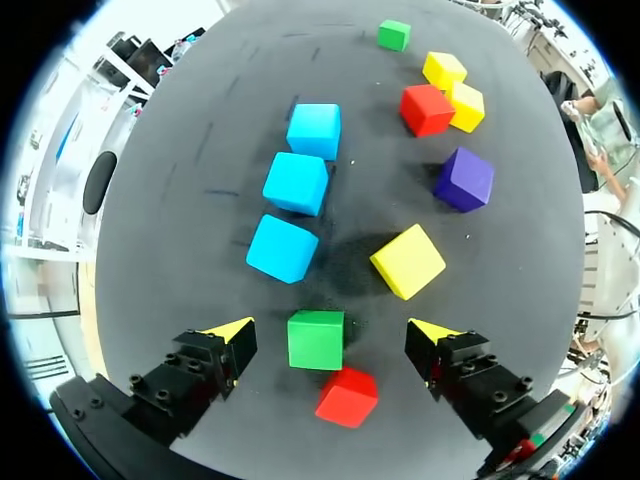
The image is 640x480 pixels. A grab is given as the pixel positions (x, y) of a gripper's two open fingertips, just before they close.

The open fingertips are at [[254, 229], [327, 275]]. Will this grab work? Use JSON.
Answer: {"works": true}

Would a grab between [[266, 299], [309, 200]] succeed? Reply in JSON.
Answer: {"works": false, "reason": "blocked"}

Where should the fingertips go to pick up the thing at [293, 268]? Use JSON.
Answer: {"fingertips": [[243, 239], [342, 262]]}

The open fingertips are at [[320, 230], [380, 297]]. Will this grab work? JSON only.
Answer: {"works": false, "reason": "finger_hits_object"}

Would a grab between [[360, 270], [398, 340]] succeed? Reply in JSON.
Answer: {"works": false, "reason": "finger_hits_object"}

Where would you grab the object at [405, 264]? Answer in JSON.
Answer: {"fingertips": [[368, 287], [432, 236]]}

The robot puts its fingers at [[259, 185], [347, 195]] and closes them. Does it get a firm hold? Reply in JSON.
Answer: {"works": true}

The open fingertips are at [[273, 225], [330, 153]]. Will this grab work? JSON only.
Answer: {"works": false, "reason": "blocked"}

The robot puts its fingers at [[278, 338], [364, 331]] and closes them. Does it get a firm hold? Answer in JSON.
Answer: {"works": true}

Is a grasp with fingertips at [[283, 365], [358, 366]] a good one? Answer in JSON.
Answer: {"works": false, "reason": "blocked"}

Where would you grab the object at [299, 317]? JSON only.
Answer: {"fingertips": [[280, 331], [360, 335]]}

